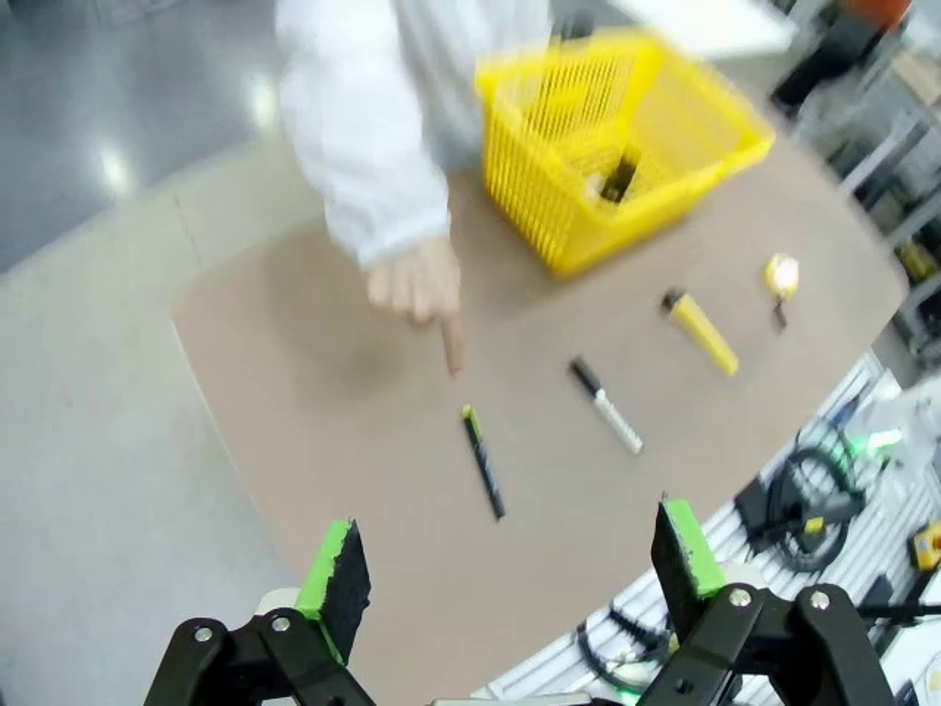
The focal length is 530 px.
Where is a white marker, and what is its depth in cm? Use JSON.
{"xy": [580, 368], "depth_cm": 63.1}
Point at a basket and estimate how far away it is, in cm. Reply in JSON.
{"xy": [580, 106], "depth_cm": 71.1}
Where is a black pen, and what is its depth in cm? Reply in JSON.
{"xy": [468, 415], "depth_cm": 59.3}
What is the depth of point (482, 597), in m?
0.533
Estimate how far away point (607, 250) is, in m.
0.691
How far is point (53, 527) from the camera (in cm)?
118.7
